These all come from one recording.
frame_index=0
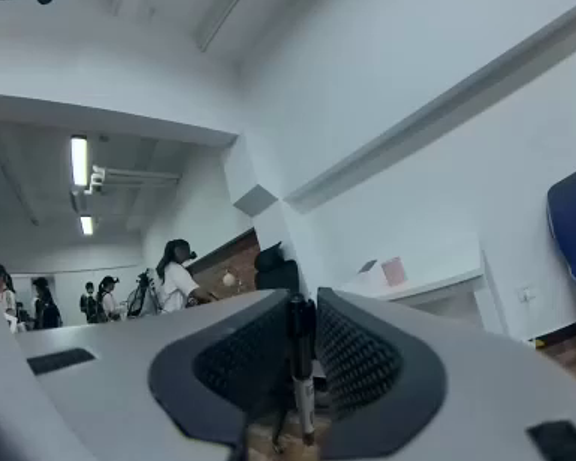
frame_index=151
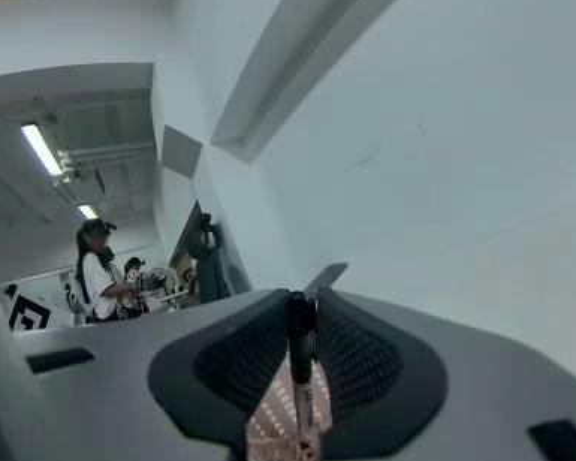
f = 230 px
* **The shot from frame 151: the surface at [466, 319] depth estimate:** 0.48 m
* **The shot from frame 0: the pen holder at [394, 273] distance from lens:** 0.87 m
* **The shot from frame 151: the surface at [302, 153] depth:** 0.74 m
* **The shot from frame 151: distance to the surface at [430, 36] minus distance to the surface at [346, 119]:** -0.25 m
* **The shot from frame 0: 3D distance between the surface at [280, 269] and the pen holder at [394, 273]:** 0.90 m
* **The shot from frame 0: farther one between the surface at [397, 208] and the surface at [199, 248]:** the surface at [199, 248]
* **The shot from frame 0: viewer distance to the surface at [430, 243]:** 1.17 m
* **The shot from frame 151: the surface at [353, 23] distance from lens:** 0.41 m
